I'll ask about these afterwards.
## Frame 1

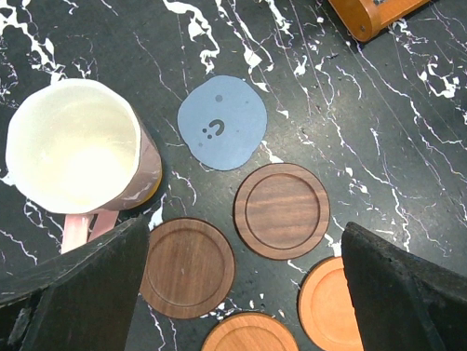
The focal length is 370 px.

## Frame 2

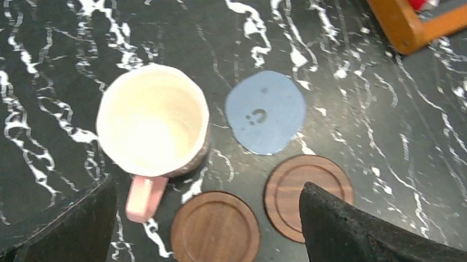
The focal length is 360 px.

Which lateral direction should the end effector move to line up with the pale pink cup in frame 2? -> Left.
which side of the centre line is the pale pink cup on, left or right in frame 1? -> Left.
